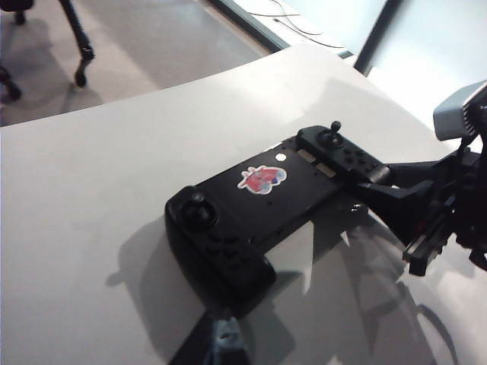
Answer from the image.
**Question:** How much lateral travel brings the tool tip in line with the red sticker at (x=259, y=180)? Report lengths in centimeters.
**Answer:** right: 1.6

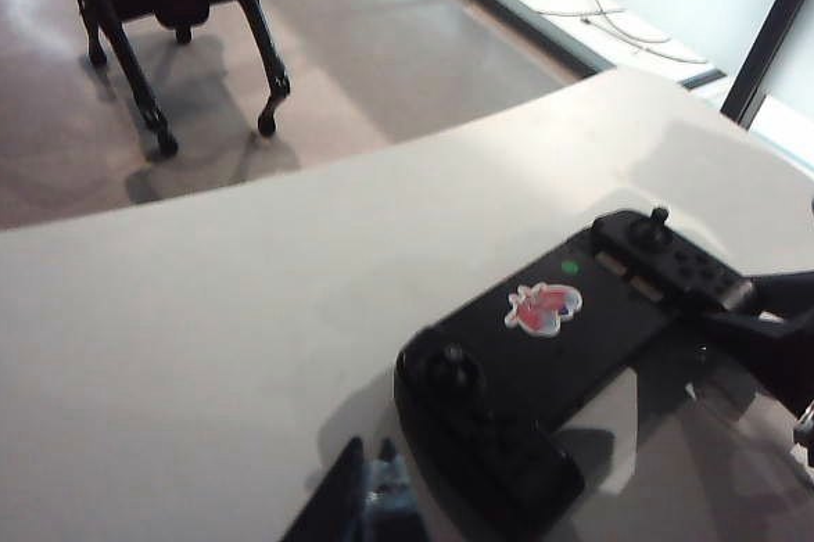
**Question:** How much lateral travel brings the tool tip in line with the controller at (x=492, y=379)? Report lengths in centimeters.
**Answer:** right: 4.0

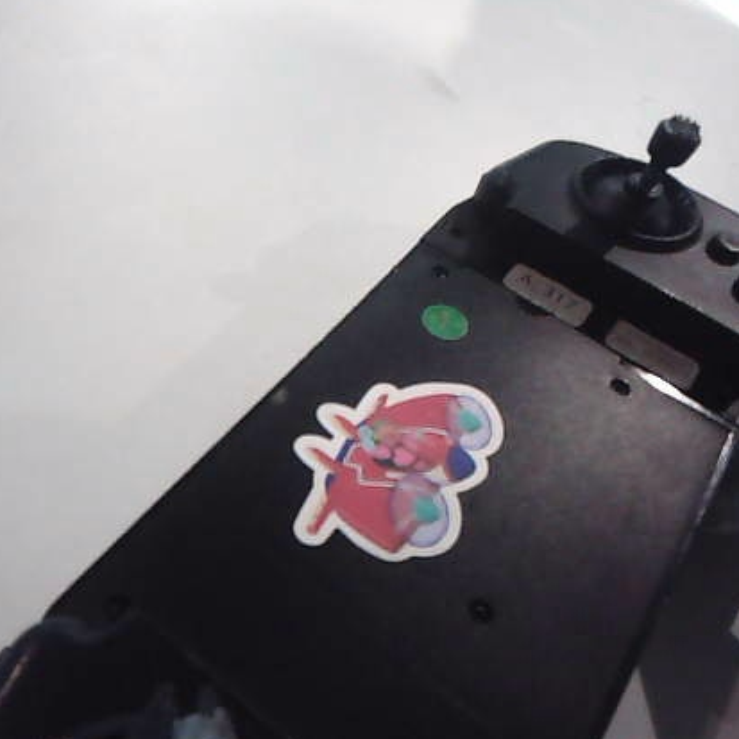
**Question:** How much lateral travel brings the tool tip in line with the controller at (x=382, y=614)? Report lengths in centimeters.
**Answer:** right: 2.9

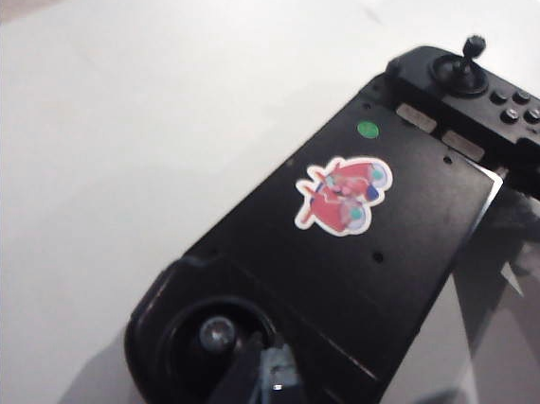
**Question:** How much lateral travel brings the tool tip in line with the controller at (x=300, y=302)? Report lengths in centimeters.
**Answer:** right: 0.6

